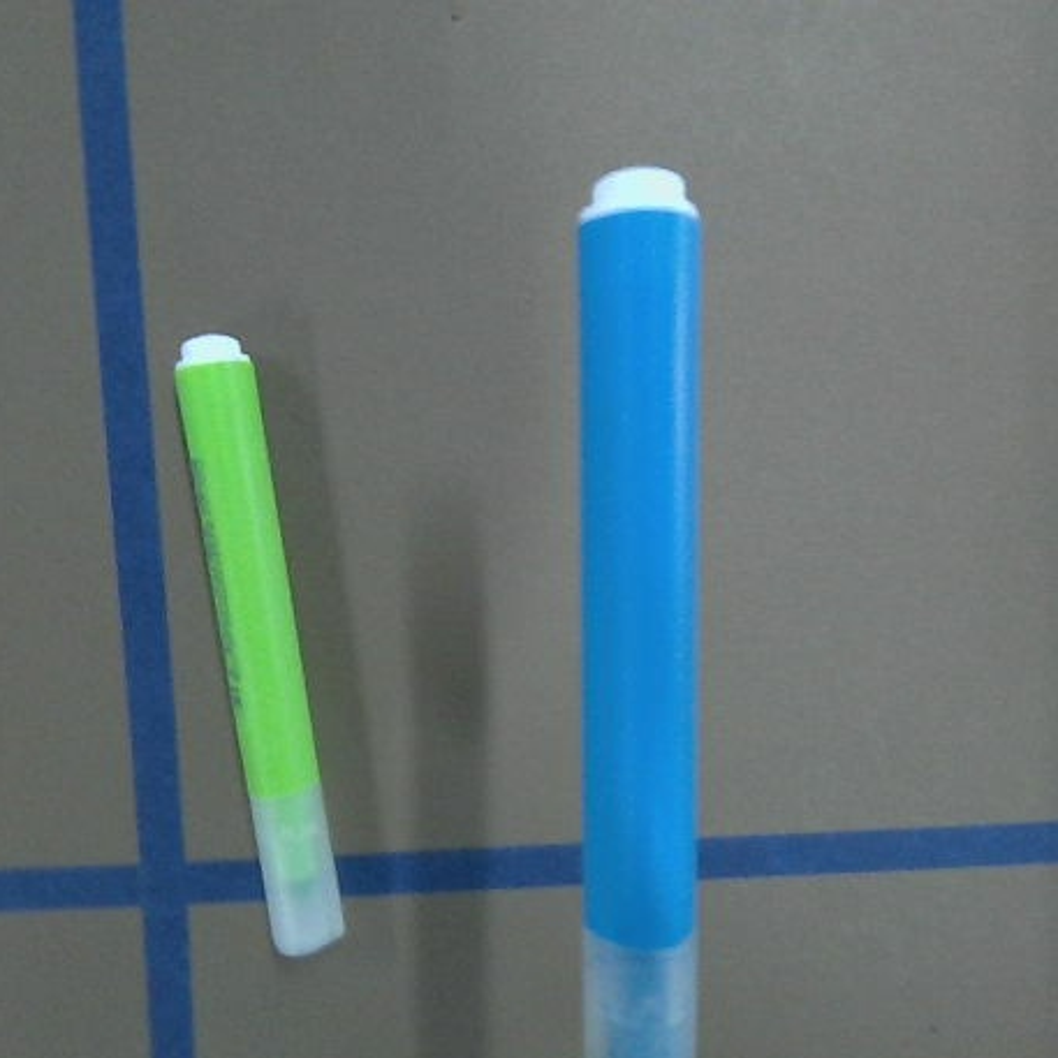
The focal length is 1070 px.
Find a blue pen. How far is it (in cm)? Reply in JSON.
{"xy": [640, 225], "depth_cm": 11.4}
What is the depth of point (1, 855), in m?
0.243
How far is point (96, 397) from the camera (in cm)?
23.3
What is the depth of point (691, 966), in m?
0.137
